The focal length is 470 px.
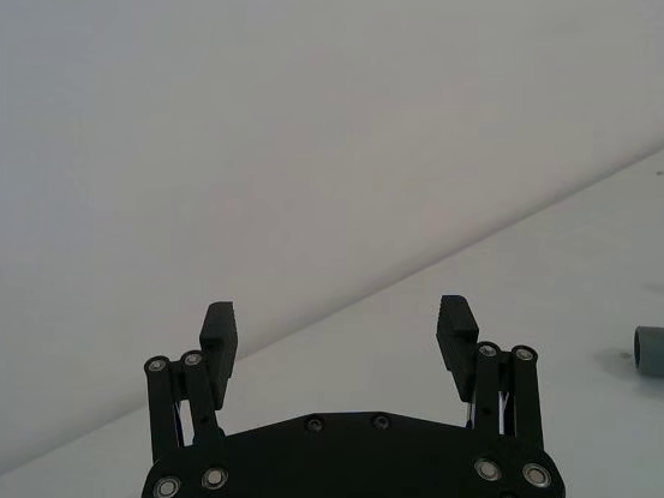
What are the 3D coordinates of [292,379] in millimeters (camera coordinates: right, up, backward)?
(-30, -100, -359)

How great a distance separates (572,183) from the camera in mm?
604

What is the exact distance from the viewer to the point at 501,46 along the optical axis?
467 millimetres

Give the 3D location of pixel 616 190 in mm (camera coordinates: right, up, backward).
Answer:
(351, 72, -586)

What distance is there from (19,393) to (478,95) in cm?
49.0

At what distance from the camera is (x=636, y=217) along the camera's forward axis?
0.522 meters

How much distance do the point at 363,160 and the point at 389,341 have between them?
166mm

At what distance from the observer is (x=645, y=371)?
1.069 ft

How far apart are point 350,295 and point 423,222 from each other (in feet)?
0.366

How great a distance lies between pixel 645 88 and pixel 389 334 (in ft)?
1.638

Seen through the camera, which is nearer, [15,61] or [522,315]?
[15,61]

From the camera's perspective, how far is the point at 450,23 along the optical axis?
0.430 metres

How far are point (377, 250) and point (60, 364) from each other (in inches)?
11.77

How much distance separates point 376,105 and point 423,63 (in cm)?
6.0

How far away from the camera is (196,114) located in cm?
34.8

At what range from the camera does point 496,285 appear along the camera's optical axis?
1.430ft

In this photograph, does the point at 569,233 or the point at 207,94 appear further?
the point at 569,233

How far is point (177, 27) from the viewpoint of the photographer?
1.063ft

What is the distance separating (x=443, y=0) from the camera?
0.419 meters

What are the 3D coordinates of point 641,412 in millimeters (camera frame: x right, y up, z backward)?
(199, -105, -302)
